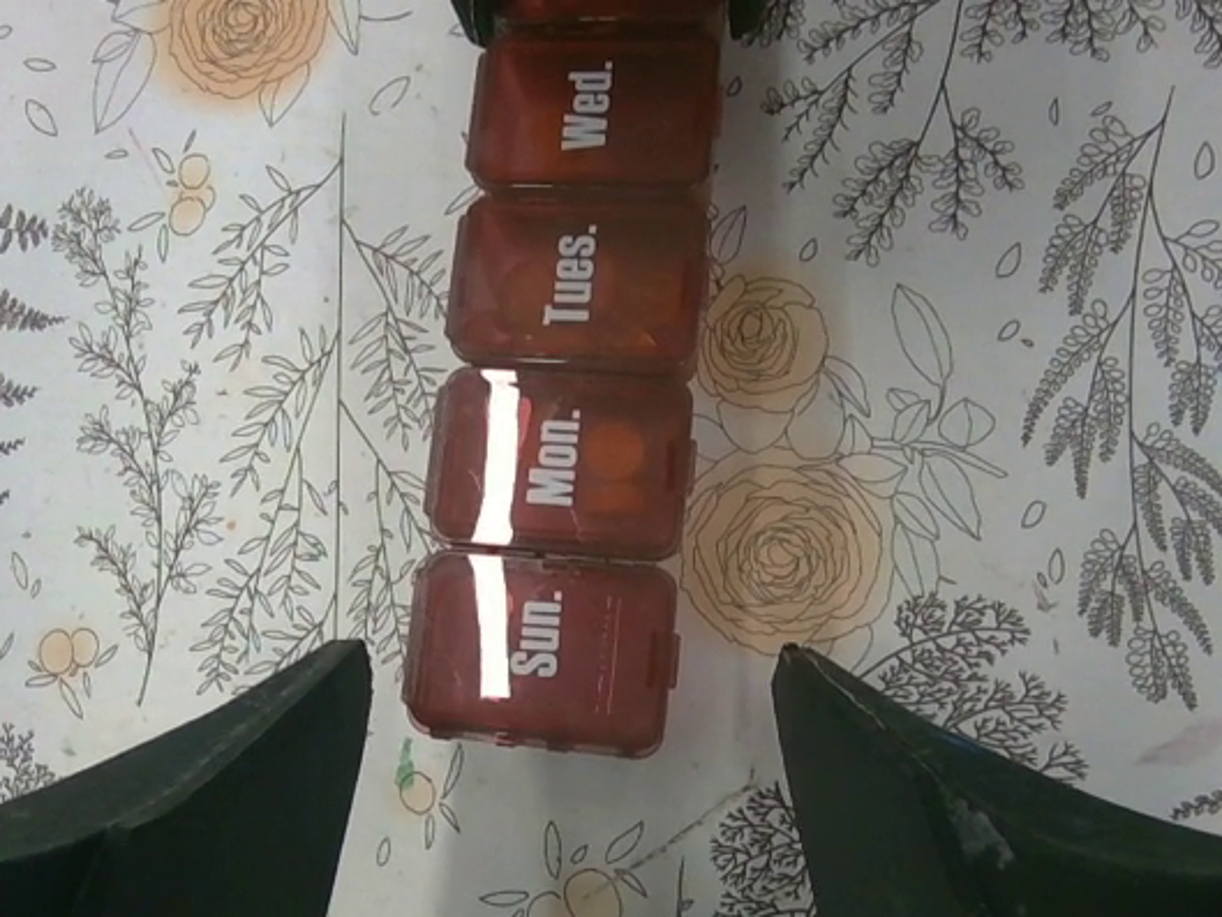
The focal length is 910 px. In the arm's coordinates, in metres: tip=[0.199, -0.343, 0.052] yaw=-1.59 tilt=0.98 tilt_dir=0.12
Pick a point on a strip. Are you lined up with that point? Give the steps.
Strip: at (564, 373)
Spot straight below the gripper: (571, 665)
Gap right in the image ≈ 0.001 m
Gap up in the image ≈ 0.045 m
Image right, in the arm's axes = (cos(yaw), sin(yaw)) = (cos(-1.59), sin(-1.59)) = (-0.019, -1.000)
Image up, in the arm's axes = (-sin(yaw), cos(yaw)) = (1.000, -0.019)
Move = gap right × image right + gap up × image up = 0.001 × (-0.019, -1.000) + 0.045 × (1.000, -0.019) = (0.045, -0.002) m
New position = tip + move = (0.199, -0.343) + (0.045, -0.002) = (0.244, -0.345) m
Distance to move = √(0.045² + (-0.002)²) = 0.045 m
Lined up (within 0.02 m)? 0.045 ≥ 0.02, so no
